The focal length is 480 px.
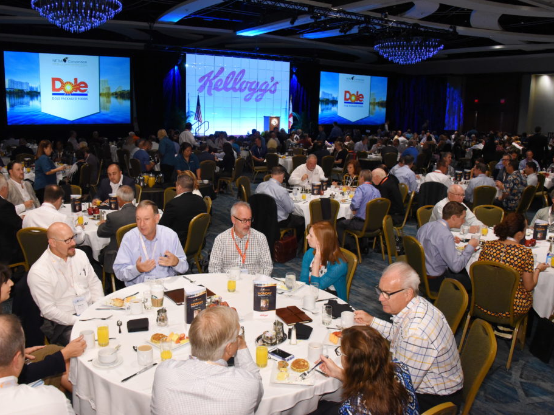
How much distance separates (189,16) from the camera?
14766mm

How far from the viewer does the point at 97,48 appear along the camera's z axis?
55.9 ft

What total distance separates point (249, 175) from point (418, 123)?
14.7 metres

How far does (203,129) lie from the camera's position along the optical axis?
61.9 ft

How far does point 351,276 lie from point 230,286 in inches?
40.8

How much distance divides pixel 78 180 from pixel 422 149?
32.5ft

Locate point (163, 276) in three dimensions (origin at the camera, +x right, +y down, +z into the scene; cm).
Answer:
(-99, 61, 418)

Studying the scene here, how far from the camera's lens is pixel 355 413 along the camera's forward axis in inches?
80.3

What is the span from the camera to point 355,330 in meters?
2.14

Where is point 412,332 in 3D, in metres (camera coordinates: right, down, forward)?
(0.73, 0.67, 2.61)

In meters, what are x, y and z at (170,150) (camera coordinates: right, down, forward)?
(-2.29, -1.23, 10.27)

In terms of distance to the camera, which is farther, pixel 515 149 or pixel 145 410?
pixel 515 149

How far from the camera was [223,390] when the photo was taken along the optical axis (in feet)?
6.72

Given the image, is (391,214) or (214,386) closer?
(214,386)

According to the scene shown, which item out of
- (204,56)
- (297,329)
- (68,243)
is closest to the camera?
(297,329)

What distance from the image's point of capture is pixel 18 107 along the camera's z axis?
15946mm

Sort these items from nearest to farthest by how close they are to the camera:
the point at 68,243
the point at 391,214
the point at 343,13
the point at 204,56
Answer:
the point at 68,243 → the point at 391,214 → the point at 343,13 → the point at 204,56

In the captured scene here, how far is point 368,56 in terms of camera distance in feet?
76.4

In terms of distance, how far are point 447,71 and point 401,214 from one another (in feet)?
61.1

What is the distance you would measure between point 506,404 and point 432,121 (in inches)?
942

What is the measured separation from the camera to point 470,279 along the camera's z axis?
4.59 metres

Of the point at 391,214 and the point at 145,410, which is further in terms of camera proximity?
the point at 391,214

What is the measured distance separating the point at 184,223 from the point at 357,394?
3.82 m
